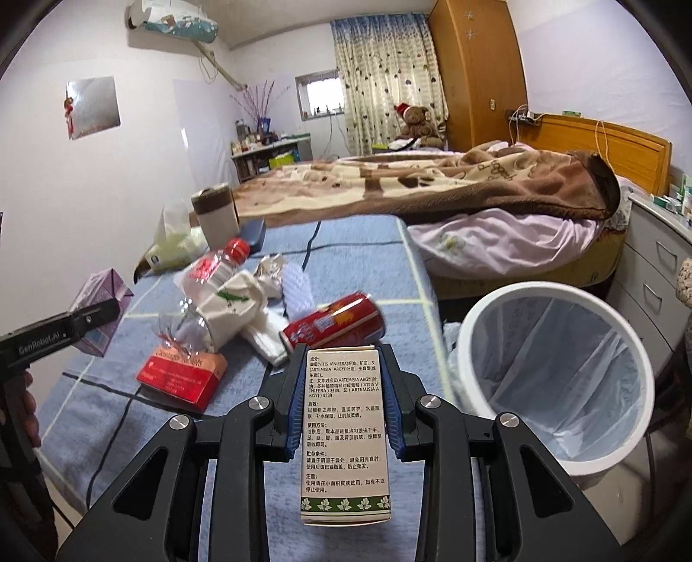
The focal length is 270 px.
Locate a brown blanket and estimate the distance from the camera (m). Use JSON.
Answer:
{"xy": [433, 182], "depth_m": 0.889}

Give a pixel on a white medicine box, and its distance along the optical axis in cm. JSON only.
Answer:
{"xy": [345, 432], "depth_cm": 8.5}

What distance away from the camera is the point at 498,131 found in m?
1.529

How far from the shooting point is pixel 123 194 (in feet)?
3.679

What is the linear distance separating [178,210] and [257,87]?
105.02 inches

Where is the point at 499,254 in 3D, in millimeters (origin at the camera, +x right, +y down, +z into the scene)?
(388, -77, 560)

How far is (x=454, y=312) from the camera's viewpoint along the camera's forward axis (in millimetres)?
699

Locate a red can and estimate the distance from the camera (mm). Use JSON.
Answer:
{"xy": [335, 324], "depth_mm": 217}

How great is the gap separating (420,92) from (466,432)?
2.902 metres

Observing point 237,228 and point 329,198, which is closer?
point 237,228

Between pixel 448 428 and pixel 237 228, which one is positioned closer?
pixel 448 428

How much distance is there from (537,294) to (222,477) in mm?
349

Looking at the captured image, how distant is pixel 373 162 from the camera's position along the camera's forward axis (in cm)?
158.8

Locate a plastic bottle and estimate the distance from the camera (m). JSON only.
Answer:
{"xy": [208, 277], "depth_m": 0.244}

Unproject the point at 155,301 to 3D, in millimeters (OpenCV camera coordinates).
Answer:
(-326, 26, 393)

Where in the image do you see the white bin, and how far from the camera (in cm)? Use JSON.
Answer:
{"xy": [558, 376], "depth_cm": 25.7}

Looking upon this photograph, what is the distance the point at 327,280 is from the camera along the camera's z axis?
0.358 meters

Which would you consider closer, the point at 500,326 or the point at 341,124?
the point at 500,326

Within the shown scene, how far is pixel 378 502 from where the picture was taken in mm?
65

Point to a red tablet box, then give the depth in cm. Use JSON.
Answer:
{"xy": [182, 376], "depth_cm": 21.9}

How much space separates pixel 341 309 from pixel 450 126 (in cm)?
265.7

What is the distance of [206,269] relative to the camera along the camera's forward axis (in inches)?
9.84

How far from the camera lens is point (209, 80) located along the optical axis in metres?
1.712
